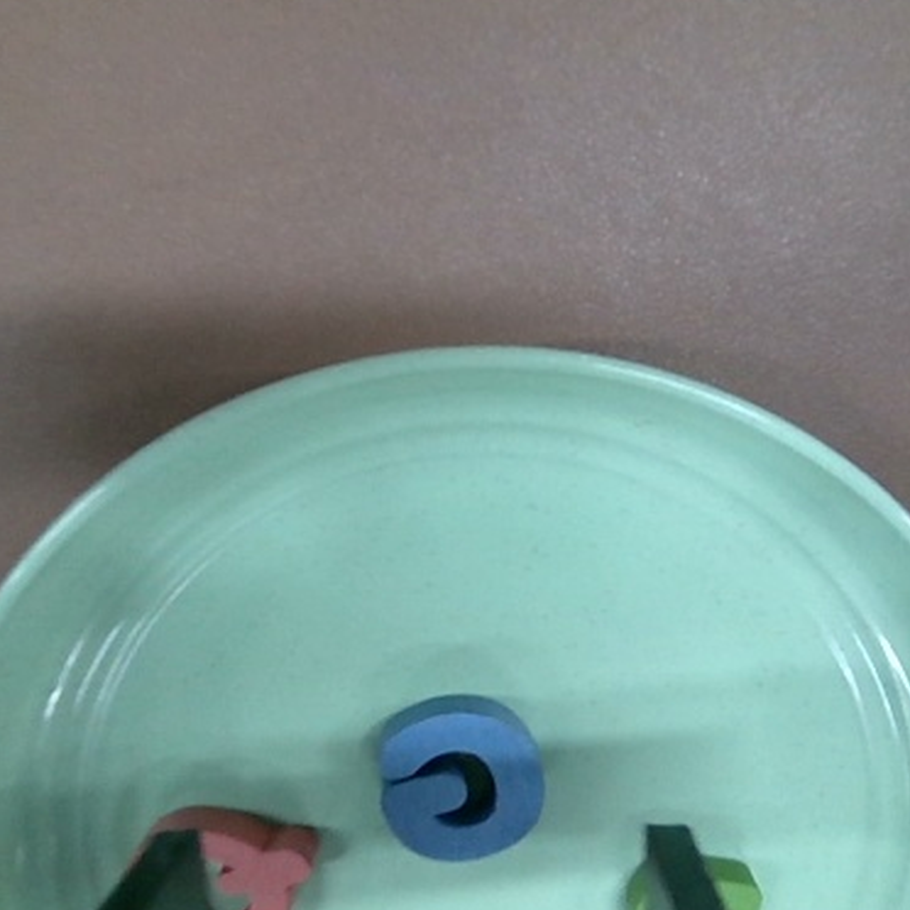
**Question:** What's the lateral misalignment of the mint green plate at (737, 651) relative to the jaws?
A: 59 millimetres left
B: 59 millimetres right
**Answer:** B: 59 millimetres right

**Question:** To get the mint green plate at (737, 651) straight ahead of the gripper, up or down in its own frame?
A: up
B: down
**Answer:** A: up

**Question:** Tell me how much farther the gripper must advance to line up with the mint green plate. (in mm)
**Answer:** 19 millimetres.

